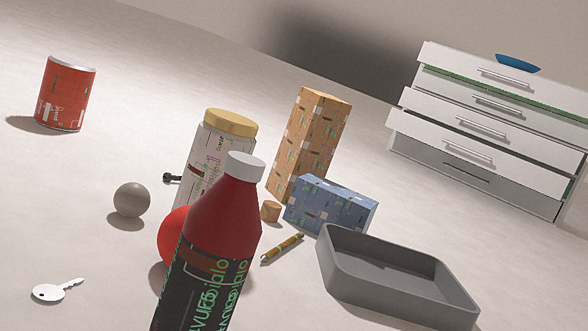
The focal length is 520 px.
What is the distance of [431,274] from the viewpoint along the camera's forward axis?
0.789m

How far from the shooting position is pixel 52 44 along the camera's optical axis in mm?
1590

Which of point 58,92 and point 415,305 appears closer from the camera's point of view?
point 415,305

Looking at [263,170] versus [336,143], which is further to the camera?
[336,143]

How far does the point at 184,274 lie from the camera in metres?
0.386

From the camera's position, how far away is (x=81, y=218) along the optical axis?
1.917 ft

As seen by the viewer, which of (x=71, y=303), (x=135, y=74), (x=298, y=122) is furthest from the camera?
(x=135, y=74)

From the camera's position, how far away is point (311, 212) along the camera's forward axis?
2.637 feet

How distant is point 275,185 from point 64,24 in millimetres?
1662

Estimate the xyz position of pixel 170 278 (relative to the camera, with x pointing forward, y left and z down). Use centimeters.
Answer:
(39.6, 9.3, 8.5)

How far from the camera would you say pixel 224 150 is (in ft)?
2.029

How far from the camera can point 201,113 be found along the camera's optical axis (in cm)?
139.8

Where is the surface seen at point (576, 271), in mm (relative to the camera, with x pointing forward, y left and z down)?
(1182, -636, 239)

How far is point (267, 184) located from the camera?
94.1 cm

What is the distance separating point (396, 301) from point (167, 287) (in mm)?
318

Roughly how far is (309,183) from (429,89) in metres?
1.205

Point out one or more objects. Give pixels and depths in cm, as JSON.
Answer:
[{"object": "box", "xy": [327, 205], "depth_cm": 79.4}, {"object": "ball", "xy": [132, 199], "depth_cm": 60.7}, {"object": "can", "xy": [64, 93], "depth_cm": 82.4}, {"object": "bolt", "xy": [170, 178], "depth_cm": 78.7}]

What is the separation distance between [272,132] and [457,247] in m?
0.649
